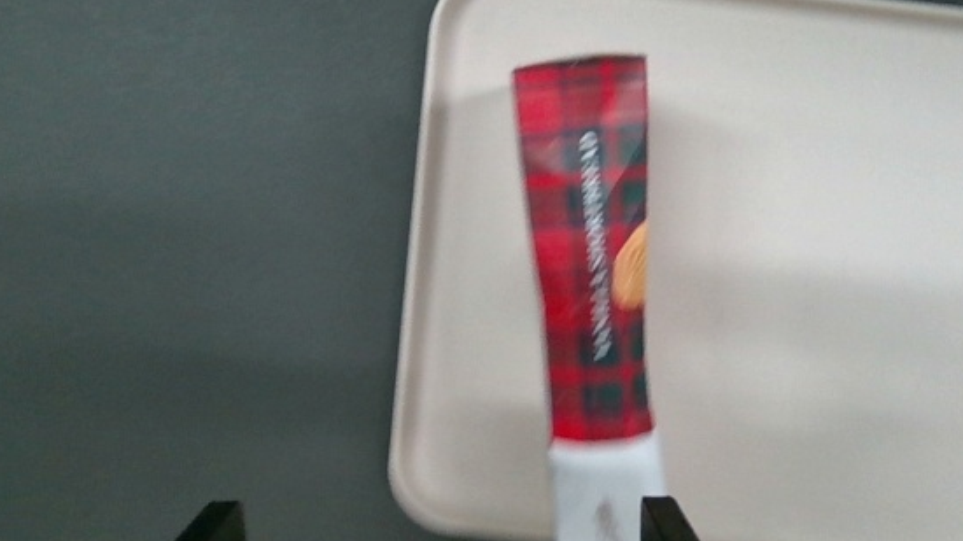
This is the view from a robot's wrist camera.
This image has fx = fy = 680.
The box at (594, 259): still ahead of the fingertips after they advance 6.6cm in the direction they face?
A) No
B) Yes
A
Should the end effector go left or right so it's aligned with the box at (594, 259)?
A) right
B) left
A
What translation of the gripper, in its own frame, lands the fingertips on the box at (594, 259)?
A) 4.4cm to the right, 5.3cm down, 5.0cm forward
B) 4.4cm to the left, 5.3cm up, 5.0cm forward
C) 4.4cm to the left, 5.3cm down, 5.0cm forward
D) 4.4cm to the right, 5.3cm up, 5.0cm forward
D
